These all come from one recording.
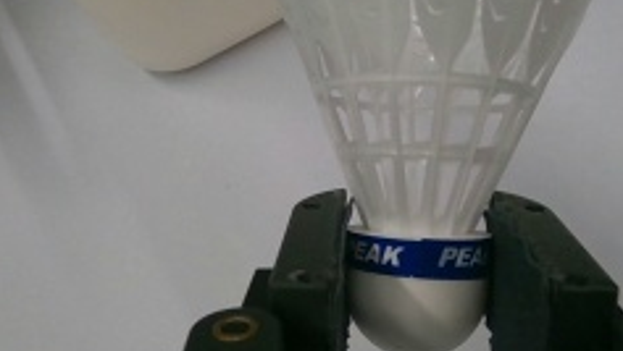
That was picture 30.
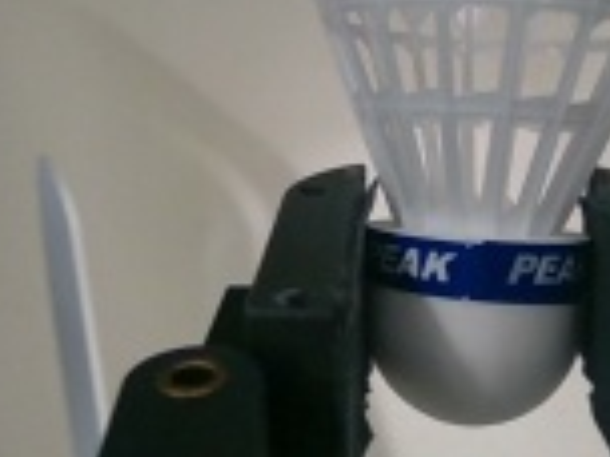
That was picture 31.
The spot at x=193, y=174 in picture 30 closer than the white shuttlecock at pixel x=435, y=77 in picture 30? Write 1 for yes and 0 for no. 0
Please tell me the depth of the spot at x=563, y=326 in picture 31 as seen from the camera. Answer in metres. Approximately 0.086 m.
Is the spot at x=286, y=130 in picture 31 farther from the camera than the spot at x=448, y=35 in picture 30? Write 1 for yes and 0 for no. 1
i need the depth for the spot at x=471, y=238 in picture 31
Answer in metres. Approximately 0.084 m.
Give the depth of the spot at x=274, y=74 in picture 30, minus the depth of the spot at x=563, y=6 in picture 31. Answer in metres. 0.216 m.
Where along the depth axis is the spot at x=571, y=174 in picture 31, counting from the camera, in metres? Approximately 0.082 m.
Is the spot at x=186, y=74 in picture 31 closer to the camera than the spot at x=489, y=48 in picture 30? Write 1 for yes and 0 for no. 0
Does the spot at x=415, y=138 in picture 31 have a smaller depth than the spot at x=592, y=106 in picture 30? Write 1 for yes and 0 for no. 1
